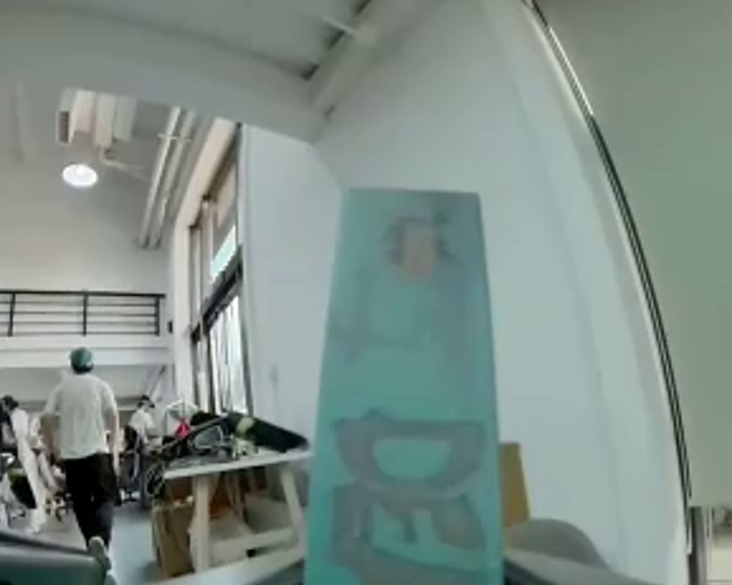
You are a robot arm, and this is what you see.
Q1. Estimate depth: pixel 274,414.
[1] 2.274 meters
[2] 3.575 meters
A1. [1]

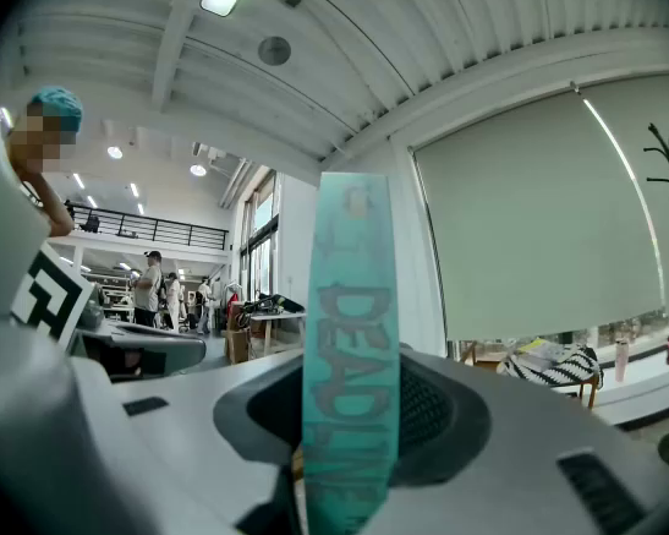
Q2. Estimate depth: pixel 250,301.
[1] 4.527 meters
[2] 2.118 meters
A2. [2]

